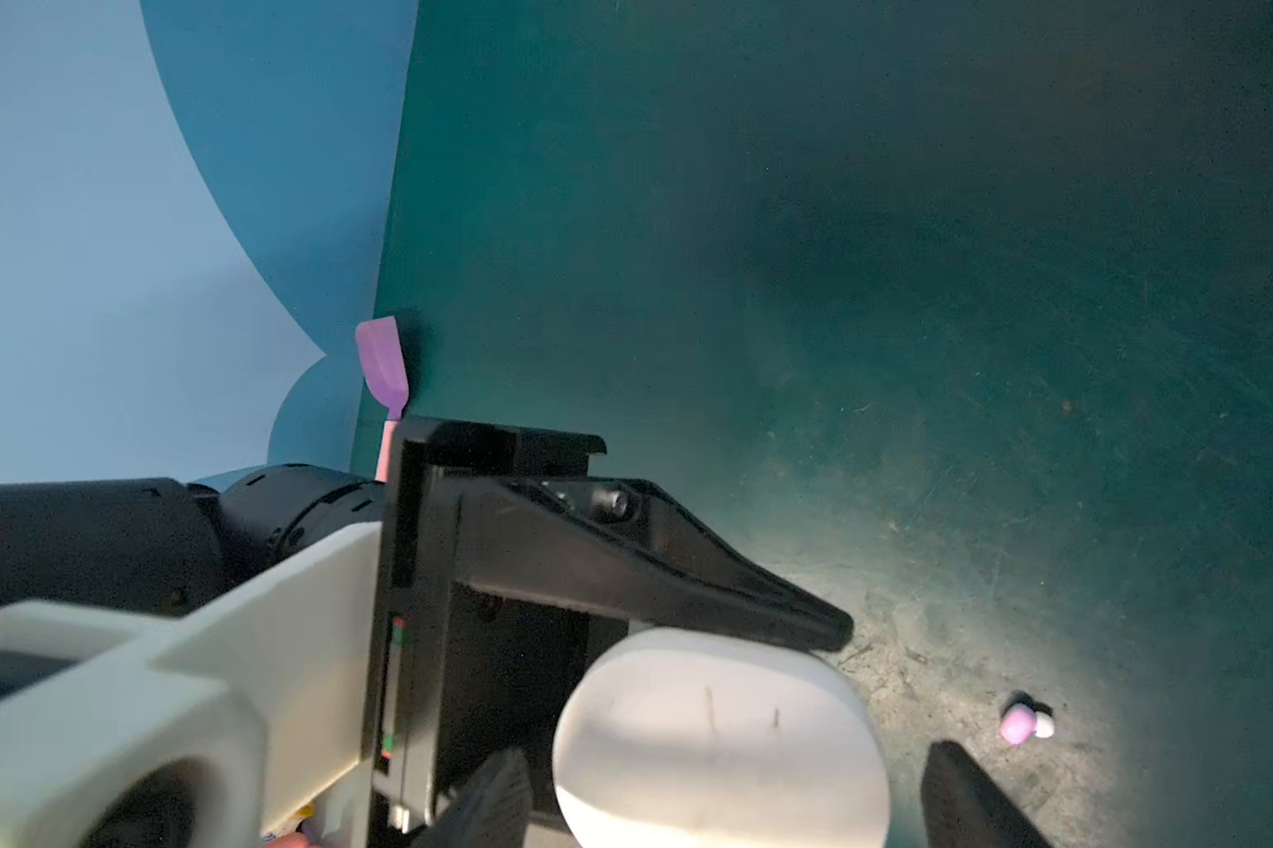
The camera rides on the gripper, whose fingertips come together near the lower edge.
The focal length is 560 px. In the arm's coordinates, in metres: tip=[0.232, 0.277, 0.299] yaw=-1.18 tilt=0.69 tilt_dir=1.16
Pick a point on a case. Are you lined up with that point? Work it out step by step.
Case: at (720, 758)
Where the gripper would land if lowered straight down: (706, 769)
Gap right in the image: about 0.002 m
Gap up in the image: about 0.001 m
Image right, in the arm's axes = (cos(yaw), sin(yaw)) = (cos(-1.18), sin(-1.18)) = (0.381, -0.925)
Image up, in the arm's axes = (-sin(yaw), cos(yaw)) = (0.925, 0.381)
Move = gap right * image right + gap up * image up = 0.002 * (0.381, -0.925) + 0.001 * (0.925, 0.381) = (0.002, -0.001) m
New position = tip + move = (0.232, 0.277) + (0.002, -0.001) = (0.234, 0.276) m
Length of the move = sqrt(0.002^2 + (-0.001)^2) = 0.002 m
Lined up (within 0.02 m)? 0.002 < 0.02, so yes
